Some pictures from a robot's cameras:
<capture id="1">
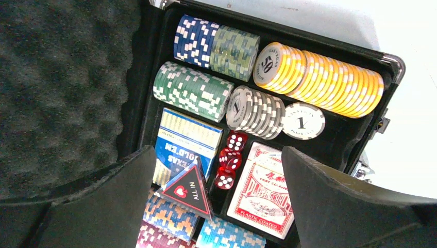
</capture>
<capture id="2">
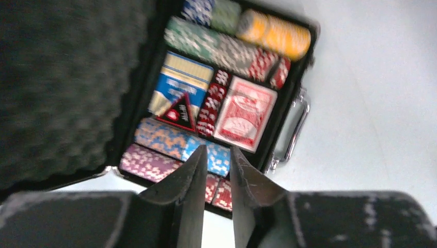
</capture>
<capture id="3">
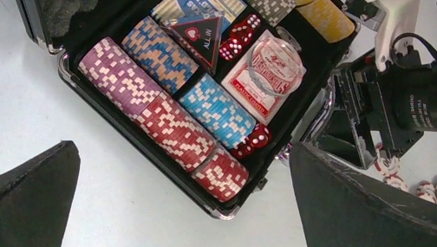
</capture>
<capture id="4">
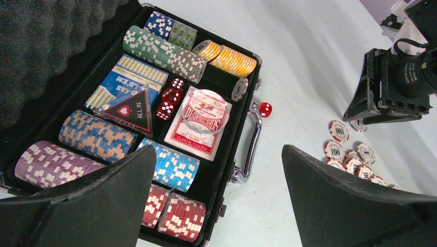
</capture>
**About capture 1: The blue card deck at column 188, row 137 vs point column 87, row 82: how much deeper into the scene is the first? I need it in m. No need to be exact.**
0.05 m

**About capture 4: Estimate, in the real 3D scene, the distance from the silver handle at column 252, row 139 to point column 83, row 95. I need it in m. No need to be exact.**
0.22 m

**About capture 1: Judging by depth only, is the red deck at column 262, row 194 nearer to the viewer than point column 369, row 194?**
no

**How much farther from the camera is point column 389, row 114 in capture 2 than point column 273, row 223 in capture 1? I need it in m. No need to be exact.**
0.11 m

